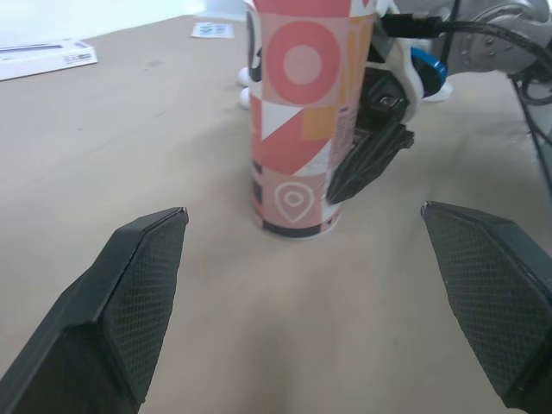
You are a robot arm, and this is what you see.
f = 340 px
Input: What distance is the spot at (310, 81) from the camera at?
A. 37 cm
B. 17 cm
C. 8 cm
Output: B.
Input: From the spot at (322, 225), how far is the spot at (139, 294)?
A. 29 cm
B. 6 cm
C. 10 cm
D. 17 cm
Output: D.
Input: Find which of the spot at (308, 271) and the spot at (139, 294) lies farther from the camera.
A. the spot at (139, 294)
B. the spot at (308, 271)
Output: B.
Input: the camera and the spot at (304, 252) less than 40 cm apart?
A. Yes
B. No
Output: A.
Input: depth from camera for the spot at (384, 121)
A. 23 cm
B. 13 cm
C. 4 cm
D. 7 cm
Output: A.
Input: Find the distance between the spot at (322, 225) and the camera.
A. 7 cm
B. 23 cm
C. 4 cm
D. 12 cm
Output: B.
